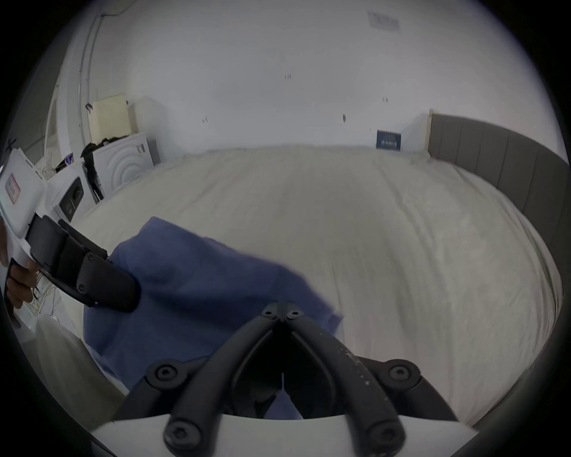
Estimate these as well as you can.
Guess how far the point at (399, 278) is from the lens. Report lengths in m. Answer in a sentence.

From the viewpoint of this photo, the point at (399, 278) is 0.168 m away.

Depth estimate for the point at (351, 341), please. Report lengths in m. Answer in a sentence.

The distance between the lens and the point at (351, 341) is 0.123 m.

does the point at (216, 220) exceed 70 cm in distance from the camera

no

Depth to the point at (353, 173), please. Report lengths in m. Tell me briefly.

The depth of the point at (353, 173) is 0.435 m.

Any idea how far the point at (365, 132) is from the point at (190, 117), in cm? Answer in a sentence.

A straight line from the point at (365, 132) to the point at (190, 117) would be 128.9 cm long.

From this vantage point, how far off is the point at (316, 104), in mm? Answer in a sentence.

The camera sees the point at (316, 104) at a depth of 858 mm.

